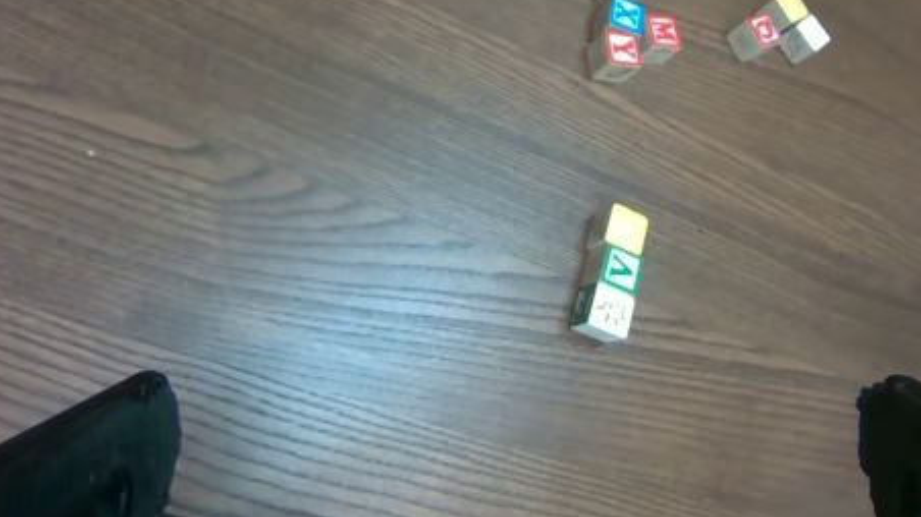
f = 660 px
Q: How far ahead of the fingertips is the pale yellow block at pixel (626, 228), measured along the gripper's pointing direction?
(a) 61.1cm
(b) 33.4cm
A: (b)
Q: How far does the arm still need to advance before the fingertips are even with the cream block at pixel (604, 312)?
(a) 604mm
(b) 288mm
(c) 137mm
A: (b)
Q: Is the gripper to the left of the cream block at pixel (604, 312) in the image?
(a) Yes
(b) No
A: (a)
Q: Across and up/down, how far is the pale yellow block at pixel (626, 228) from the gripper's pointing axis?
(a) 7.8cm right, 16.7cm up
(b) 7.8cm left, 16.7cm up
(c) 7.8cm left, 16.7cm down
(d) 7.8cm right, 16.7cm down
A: (d)
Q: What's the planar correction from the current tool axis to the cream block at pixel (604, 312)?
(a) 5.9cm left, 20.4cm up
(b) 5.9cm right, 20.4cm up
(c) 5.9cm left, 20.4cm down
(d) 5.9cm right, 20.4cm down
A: (d)
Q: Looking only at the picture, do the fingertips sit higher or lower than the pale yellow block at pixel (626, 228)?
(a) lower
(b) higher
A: (a)
